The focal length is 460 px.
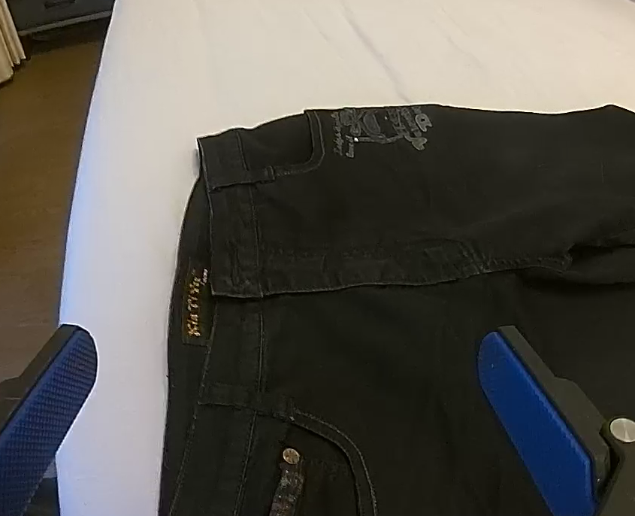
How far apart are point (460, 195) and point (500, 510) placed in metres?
0.323

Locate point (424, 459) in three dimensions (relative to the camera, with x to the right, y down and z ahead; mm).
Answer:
(81, 152, 323)

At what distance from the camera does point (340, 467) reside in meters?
0.319

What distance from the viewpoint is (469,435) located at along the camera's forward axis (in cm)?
33.2

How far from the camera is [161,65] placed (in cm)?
68.5

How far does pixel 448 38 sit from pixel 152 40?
54.2 cm

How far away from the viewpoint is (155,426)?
36.2cm

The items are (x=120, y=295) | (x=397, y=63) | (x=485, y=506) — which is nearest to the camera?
(x=485, y=506)

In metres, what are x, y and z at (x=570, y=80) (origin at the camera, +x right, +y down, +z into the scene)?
(0.463, -0.305, 0.709)

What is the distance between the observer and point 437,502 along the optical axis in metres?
0.303

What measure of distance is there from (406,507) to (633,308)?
29.7 cm

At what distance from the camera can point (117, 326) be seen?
0.416 m

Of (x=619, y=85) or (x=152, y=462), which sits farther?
(x=619, y=85)

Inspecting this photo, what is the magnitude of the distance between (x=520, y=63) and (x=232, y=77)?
0.507 metres

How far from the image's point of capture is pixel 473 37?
774 millimetres

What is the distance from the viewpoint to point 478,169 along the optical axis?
51.0 cm

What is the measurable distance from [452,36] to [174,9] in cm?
55.2

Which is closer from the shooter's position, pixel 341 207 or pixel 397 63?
pixel 341 207

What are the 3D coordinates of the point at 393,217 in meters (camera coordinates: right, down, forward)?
(0.077, -0.041, 0.470)

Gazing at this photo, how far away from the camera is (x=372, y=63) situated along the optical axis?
699 mm

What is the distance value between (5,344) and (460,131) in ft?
3.967

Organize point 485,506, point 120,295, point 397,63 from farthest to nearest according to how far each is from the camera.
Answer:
point 397,63 → point 120,295 → point 485,506

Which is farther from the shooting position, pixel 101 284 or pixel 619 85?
pixel 619 85
